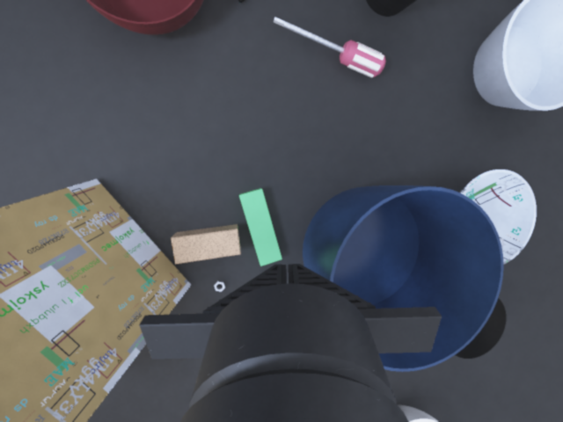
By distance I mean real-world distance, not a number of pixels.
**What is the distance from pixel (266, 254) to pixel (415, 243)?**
Roughly 174mm.

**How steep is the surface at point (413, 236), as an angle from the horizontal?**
Roughly 0 degrees.

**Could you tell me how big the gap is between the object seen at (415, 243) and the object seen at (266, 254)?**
Roughly 24mm.

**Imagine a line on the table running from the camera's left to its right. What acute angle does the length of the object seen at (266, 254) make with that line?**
Roughly 75 degrees.

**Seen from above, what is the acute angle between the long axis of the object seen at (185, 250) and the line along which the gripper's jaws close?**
Roughly 4 degrees.

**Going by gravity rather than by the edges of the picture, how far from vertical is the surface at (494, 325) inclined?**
Roughly 3 degrees.

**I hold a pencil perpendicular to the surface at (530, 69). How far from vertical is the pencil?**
Roughly 0 degrees.

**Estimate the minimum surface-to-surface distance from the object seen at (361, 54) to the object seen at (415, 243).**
Roughly 107mm.

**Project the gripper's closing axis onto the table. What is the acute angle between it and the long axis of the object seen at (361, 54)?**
Roughly 20 degrees.

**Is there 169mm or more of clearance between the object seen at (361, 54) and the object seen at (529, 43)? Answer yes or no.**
No.

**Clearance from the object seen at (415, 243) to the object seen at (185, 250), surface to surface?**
Roughly 64mm.

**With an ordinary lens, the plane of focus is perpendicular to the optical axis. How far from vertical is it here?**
Roughly 77 degrees.

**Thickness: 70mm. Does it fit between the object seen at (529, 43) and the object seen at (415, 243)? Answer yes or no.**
Yes.

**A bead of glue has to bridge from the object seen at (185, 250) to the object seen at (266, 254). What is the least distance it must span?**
Roughly 10mm.

